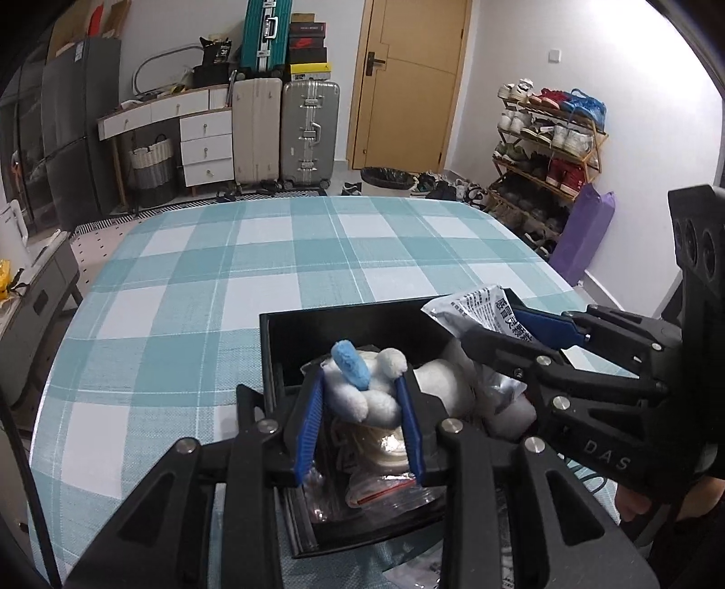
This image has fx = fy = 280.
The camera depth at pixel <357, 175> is 2.066 m.
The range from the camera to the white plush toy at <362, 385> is 0.111 m.
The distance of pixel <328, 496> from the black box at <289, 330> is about 0.099 m.
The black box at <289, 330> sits 0.151 m from the camera.
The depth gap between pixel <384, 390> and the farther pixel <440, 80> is 1.645 m.
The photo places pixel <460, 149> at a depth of 2.149 m.
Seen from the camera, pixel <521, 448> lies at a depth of 0.063 m.
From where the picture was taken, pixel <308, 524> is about 0.073 m away.
